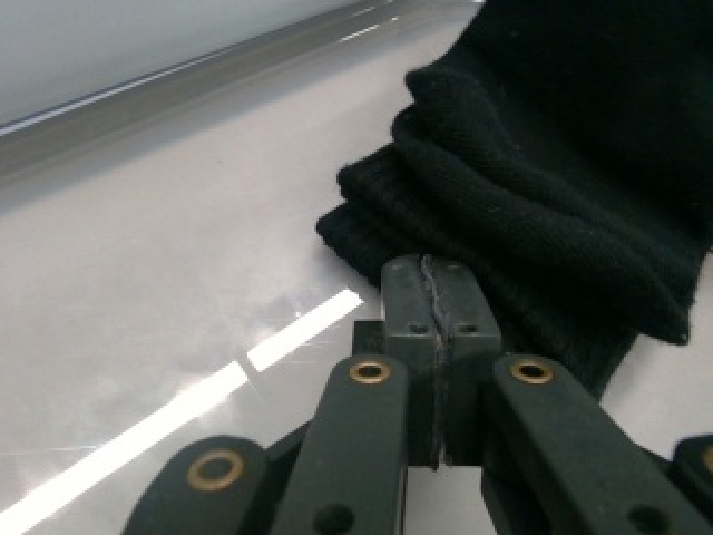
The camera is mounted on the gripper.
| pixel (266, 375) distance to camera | 10.6 cm |
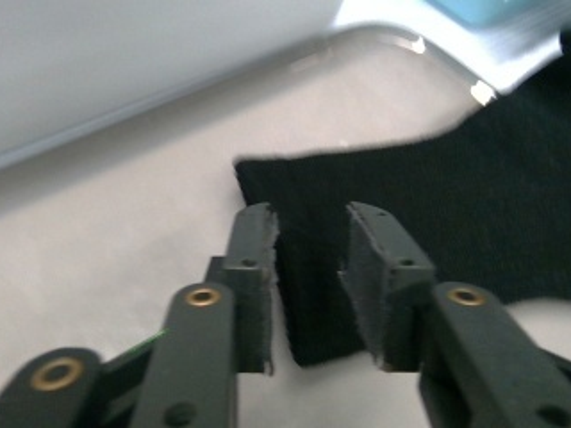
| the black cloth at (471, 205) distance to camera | 15.1 cm |
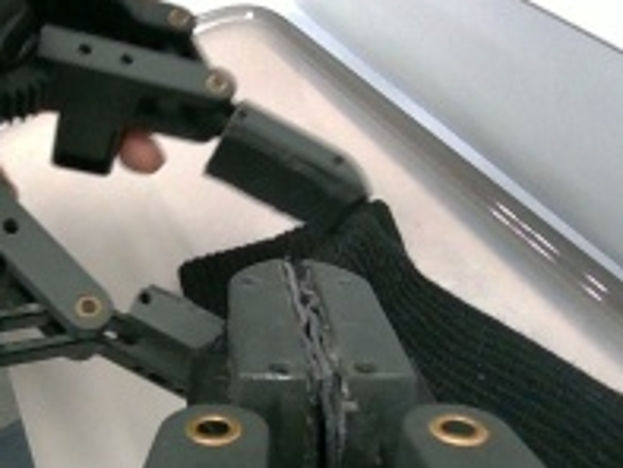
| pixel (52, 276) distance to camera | 13.2 cm |
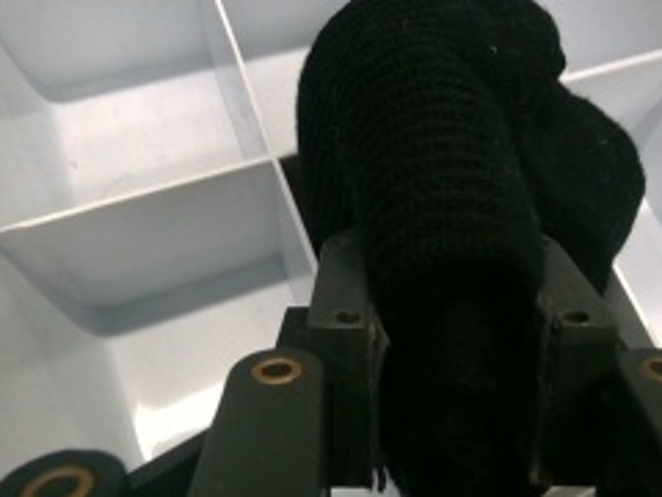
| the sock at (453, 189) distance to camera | 7.8 cm |
